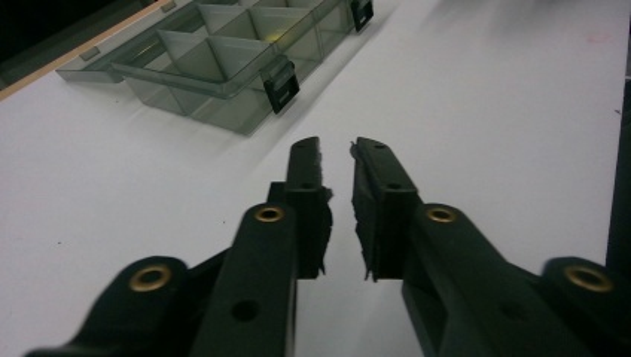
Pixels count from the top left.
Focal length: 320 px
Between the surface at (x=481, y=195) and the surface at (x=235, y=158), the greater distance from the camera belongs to the surface at (x=235, y=158).
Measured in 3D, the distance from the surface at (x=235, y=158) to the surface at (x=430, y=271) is 16 cm.
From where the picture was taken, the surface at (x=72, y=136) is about 26 cm away.
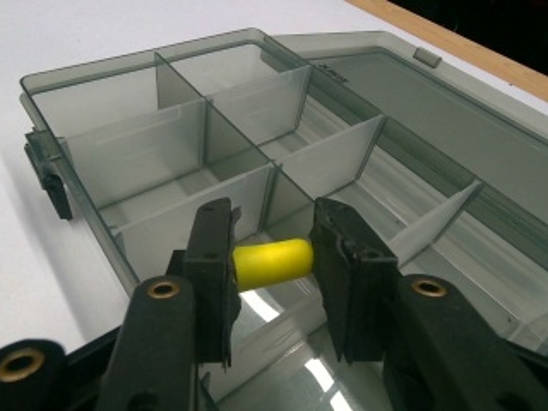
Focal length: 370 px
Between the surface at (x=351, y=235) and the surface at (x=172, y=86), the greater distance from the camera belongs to the surface at (x=172, y=86).
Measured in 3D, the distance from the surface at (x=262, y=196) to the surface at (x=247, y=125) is 6 cm.
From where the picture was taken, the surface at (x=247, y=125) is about 19 cm away.
